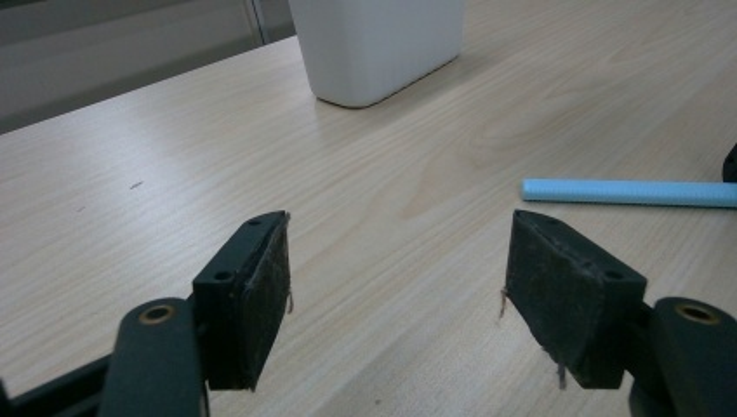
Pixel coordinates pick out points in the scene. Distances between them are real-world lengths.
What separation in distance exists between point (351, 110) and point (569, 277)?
0.235 meters

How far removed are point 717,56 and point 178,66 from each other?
1561mm

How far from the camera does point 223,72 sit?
1.272ft

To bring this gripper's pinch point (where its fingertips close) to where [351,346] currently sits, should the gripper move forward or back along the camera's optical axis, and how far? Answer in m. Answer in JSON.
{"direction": "forward", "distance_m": 0.023}

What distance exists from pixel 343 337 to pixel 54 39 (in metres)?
1.514

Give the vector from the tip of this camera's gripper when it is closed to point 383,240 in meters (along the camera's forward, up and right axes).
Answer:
(0.063, -0.007, -0.003)

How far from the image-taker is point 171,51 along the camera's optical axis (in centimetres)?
138.0

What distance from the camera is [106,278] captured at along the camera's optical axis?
176mm

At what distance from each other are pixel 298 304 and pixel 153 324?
0.092 metres

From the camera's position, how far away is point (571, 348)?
0.074 metres

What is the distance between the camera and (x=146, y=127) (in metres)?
0.303

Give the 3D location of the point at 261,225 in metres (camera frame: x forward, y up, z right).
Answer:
(0.091, -0.004, -0.026)

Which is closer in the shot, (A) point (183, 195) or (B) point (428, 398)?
(B) point (428, 398)

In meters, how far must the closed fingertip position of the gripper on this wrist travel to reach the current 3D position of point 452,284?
0.052

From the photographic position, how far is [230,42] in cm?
150.5

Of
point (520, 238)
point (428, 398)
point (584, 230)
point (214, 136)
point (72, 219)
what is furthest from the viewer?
point (214, 136)

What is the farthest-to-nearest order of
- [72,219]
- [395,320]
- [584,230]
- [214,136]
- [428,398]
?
[214,136]
[72,219]
[584,230]
[395,320]
[428,398]

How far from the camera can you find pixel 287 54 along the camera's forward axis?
0.409 meters

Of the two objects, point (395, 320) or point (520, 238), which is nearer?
point (520, 238)

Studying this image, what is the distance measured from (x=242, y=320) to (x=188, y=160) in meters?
0.217

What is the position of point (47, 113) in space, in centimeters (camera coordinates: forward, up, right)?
(123.0, 31.2, -105.4)

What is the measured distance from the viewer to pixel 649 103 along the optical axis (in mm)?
247

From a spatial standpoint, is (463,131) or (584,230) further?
(463,131)

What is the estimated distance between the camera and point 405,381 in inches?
4.92

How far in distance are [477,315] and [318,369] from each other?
61 mm

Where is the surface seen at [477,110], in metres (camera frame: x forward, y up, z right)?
(0.265, 0.069, 0.076)

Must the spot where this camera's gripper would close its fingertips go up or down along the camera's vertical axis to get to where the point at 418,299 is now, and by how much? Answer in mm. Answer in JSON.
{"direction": "down", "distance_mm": 29}
